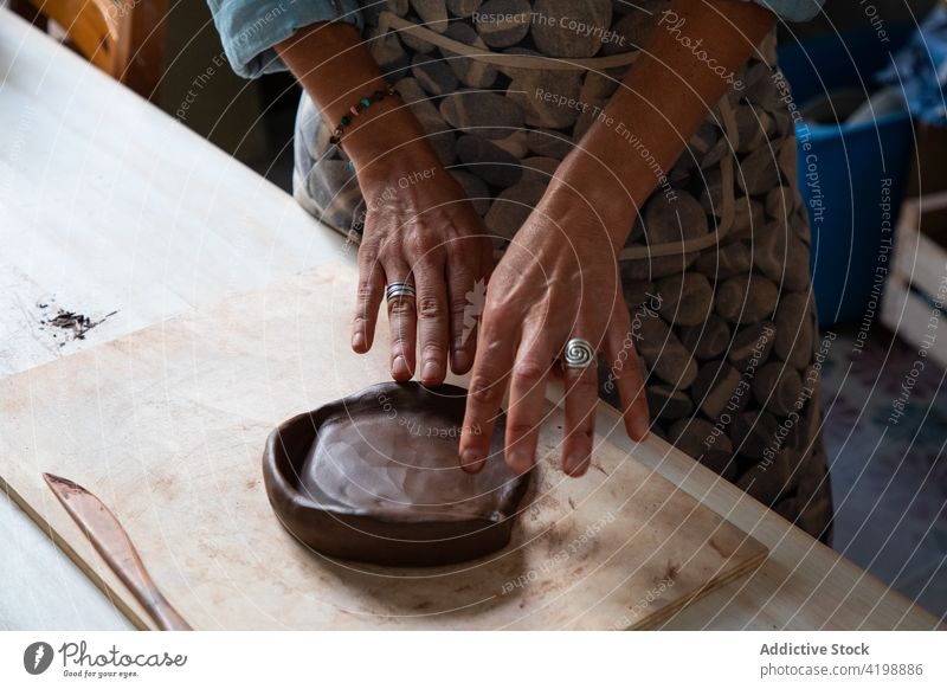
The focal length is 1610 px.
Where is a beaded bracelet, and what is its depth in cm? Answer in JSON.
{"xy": [358, 111], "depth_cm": 109.3}
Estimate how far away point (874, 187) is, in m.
1.975
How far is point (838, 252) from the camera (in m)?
1.989
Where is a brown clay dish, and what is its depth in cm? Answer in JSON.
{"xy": [391, 480], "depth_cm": 95.4}
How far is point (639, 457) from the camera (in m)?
0.995
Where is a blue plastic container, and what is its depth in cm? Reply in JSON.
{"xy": [848, 168], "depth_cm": 186.2}
